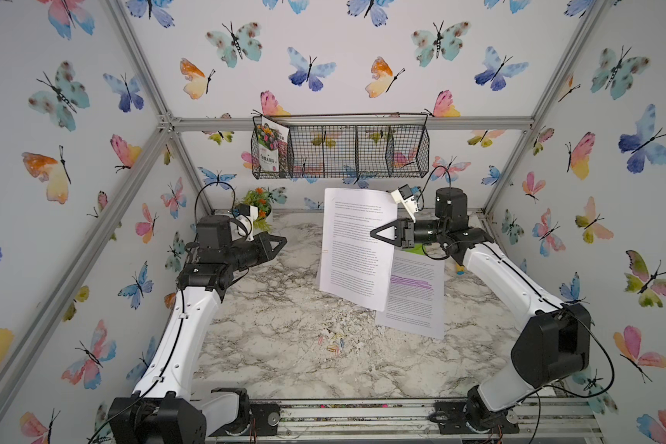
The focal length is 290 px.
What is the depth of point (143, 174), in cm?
81.2
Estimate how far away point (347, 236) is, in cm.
78.2
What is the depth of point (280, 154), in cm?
90.8
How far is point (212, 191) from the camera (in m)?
1.178
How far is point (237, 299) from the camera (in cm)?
97.5
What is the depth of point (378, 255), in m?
0.732
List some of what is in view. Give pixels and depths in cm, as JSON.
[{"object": "black wire basket", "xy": [374, 145], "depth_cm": 100.7}, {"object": "aluminium front rail", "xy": [562, 415], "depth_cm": 76.6}, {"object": "colourful seed packet booklet", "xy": [272, 137], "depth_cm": 88.8}]
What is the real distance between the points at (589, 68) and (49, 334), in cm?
134.1
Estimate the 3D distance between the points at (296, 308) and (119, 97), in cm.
77.0
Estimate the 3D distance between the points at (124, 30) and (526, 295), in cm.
108.8
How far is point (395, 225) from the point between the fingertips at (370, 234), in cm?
6.7
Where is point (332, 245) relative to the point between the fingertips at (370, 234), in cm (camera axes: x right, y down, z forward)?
-9.5, 3.0, 7.9
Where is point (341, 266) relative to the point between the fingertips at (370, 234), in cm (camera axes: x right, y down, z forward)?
-7.0, 8.6, 7.1
